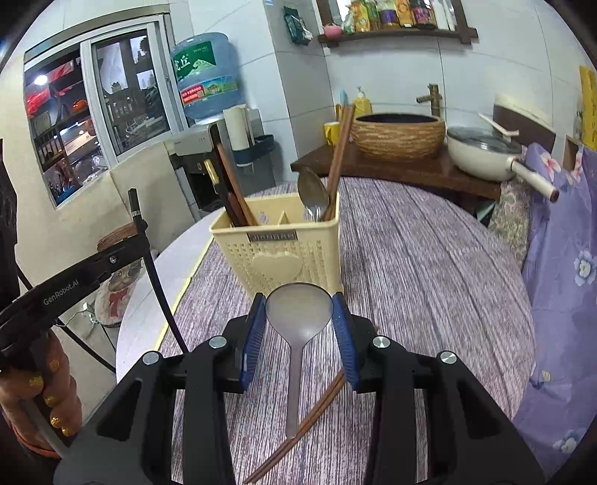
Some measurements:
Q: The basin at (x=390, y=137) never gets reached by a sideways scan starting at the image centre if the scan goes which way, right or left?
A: left
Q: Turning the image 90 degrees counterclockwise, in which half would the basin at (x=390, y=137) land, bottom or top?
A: top
